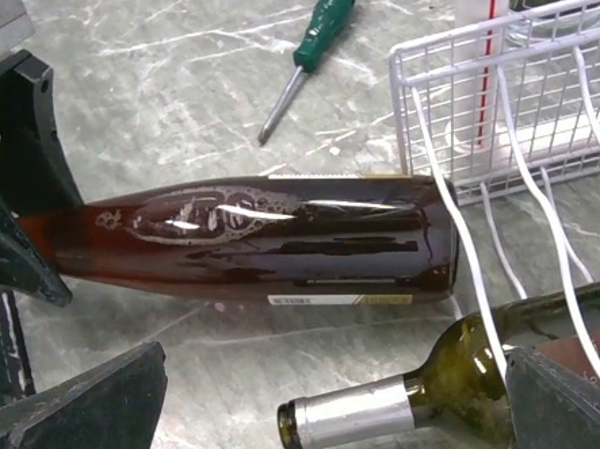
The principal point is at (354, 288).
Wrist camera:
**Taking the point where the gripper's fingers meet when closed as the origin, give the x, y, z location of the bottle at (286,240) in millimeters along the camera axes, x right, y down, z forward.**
(-30, -44, 163)

